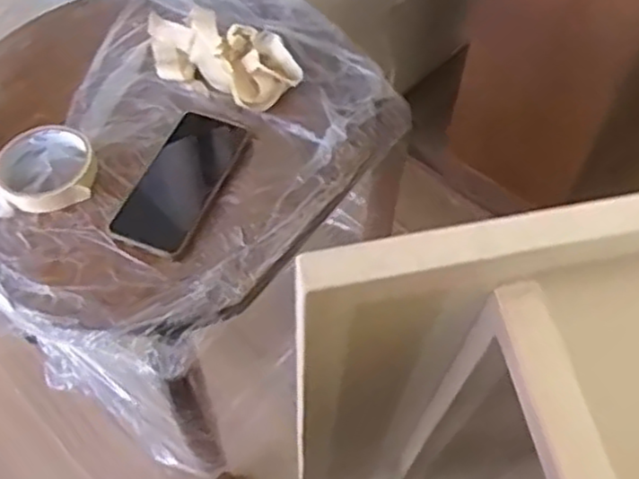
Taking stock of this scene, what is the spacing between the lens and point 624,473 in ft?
1.213

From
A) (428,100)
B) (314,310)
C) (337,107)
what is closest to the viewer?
(314,310)

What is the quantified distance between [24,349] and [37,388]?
0.206ft

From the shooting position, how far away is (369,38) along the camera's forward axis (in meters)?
1.051

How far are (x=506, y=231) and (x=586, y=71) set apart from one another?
0.770 meters

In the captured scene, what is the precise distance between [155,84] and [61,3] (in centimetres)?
17.5

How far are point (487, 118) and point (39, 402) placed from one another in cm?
80.3

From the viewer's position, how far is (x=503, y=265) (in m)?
0.356

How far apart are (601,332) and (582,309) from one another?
0.052 feet

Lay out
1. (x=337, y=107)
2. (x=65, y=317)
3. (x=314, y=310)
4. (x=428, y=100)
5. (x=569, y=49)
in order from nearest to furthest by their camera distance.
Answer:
(x=314, y=310) → (x=65, y=317) → (x=337, y=107) → (x=569, y=49) → (x=428, y=100)

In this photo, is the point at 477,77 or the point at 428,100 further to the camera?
the point at 428,100

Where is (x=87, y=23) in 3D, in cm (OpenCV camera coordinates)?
(-26.8, -25.0, 83.4)

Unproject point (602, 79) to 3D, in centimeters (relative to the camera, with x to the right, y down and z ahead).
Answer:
(40.8, -23.1, 102.6)

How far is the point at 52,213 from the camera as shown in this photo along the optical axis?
69.2 cm

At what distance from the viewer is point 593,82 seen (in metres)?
1.032

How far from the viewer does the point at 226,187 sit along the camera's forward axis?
0.695 meters

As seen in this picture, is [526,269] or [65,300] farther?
[65,300]

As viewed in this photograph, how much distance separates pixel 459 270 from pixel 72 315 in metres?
0.396

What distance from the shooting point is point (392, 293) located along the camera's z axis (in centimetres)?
35.8

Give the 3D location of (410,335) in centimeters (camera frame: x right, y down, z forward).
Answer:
(5.3, 5.6, 41.9)

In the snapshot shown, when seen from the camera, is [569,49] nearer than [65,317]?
No

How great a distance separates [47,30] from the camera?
827 millimetres

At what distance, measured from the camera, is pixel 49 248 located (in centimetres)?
66.3
